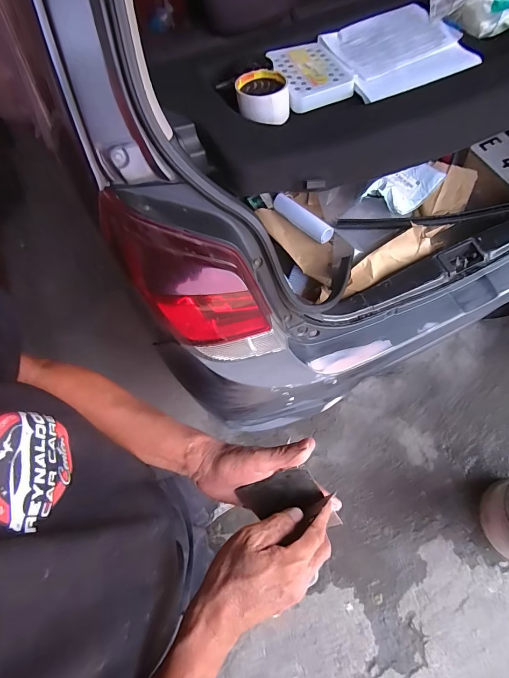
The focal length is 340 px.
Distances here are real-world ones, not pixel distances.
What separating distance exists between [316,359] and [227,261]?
1.269ft

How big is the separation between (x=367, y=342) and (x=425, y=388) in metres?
0.700

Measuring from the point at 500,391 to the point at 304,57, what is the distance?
1366 mm

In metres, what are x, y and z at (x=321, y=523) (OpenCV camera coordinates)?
(0.069, 0.185, 0.333)

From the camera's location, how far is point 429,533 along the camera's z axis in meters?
1.127

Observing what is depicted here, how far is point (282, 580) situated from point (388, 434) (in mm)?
1131

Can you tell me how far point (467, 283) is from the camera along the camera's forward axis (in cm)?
85.6

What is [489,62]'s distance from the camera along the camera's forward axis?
1.710ft

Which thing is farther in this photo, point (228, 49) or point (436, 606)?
point (436, 606)

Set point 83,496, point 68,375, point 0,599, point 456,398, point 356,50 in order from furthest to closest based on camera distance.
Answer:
1. point 456,398
2. point 356,50
3. point 68,375
4. point 83,496
5. point 0,599

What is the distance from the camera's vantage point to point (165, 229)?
49.7 cm

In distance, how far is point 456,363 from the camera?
1361 millimetres

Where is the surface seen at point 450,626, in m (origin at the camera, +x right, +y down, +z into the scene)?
(0.640, 0.931, 1.024)

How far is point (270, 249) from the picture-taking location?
0.593 meters

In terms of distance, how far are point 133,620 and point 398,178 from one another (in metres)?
1.175

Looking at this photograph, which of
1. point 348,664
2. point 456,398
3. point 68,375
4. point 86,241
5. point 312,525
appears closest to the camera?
point 312,525

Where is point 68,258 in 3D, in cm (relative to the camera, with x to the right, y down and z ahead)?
(-103.6, -45.4, 207.8)

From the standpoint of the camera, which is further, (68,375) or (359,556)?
(359,556)

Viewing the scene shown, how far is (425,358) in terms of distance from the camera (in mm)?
1390

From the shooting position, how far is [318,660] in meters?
1.041

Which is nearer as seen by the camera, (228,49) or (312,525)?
(312,525)

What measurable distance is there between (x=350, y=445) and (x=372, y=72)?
1.150 m

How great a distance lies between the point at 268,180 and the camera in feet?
1.769
